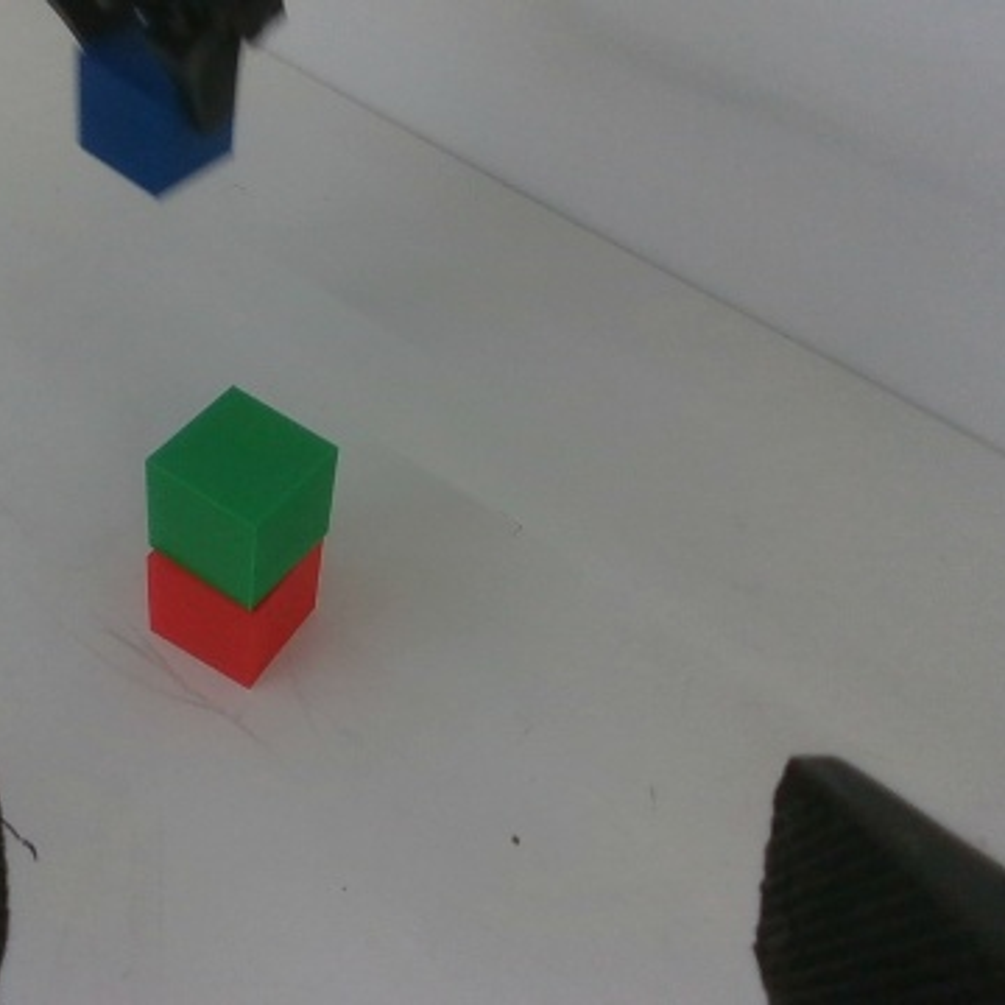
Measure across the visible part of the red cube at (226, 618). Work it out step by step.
True size ≈ 6.5 cm
Edges: (153, 622), (309, 614)
Apparent size = √((309 − 153)² + (622 − 614)²) = 156 px
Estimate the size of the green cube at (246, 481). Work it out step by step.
True size ≈ 6.8 cm
Edges: (189, 568), (288, 419)
Apparent size = √((288 − 189)² + (568 − 419)²) = 179 px
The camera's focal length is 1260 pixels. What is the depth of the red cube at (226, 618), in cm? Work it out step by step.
Distance from the camera = focal length × true size / apparent size = 1260 × 6.5 / 156 = 52.5 cm
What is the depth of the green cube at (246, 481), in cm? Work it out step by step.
Distance from the camera = focal length × true size / apparent size = 1260 × 6.8 / 179 = 47.9 cm
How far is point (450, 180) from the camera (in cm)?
76.1
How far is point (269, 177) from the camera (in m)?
0.743
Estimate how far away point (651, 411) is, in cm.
65.0
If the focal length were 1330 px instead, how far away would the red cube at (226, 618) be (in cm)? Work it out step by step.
Distance from the camera = focal length × true size / apparent size = 1330 × 6.5 / 156 = 55.4 cm
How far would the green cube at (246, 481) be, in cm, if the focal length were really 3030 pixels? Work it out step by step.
Distance from the camera = focal length × true size / apparent size = 3030 × 6.8 / 179 = 115.1 cm
